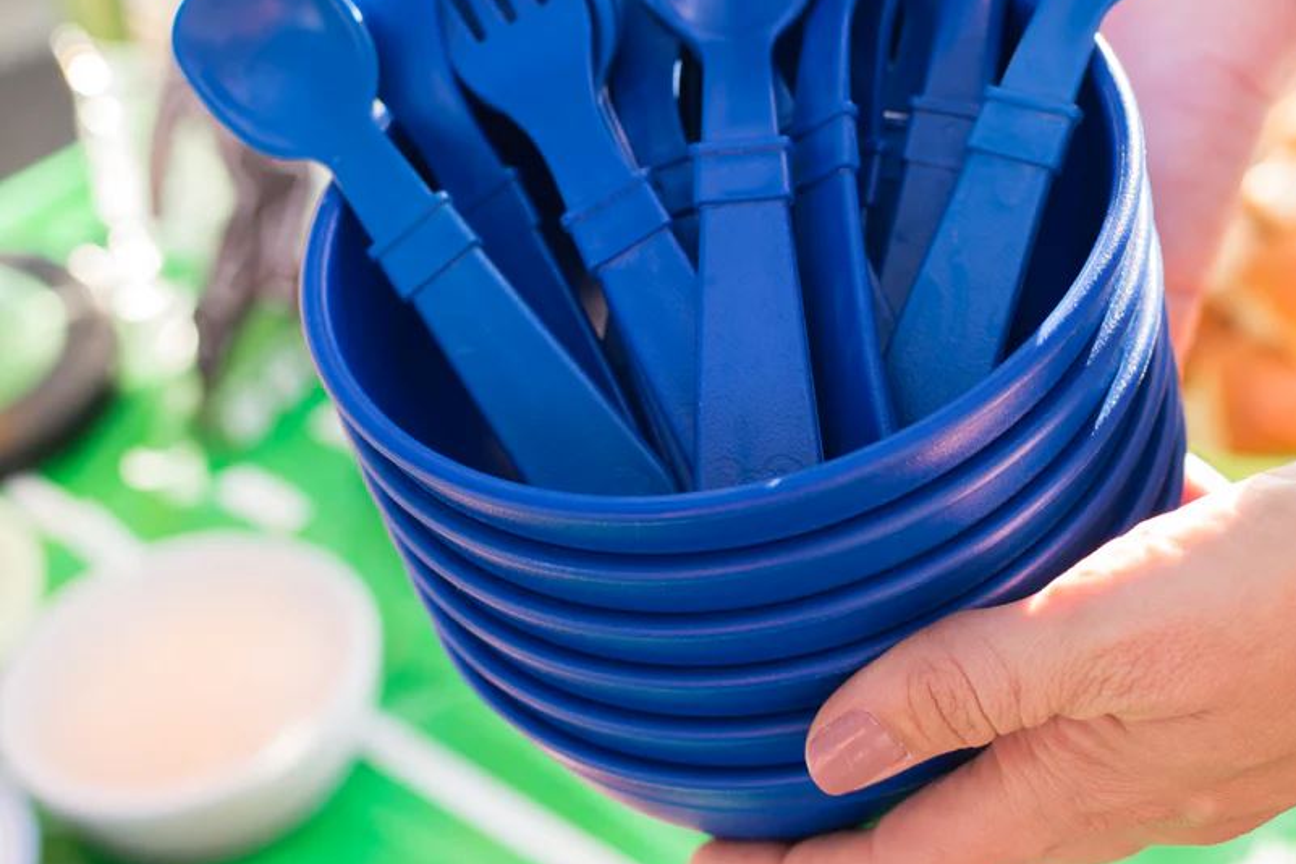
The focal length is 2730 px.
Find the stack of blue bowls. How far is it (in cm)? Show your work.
Location: (764, 560)
Edges: (434, 618), (1178, 398)
Span in pixels = √((1178 - 434)² + (618 - 398)²) = 776 px
True span ≈ 12.9 cm
Distance from the camera = focal length × true span / span in pixels = 2730 × 12.9 / 776 = 45.4 cm
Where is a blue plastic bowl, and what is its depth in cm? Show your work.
Location: (769, 508)
Edges: (361, 437), (1118, 295)
Span in pixels = √((1118 - 361)² + (437 - 295)²) = 770 px
True span ≈ 12.6 cm
Distance from the camera = focal length × true span / span in pixels = 2730 × 12.6 / 770 = 44.7 cm
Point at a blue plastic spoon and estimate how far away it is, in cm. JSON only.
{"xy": [835, 125], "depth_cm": 49.5}
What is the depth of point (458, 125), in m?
0.513
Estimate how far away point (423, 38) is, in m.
0.513
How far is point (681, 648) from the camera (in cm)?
44.8
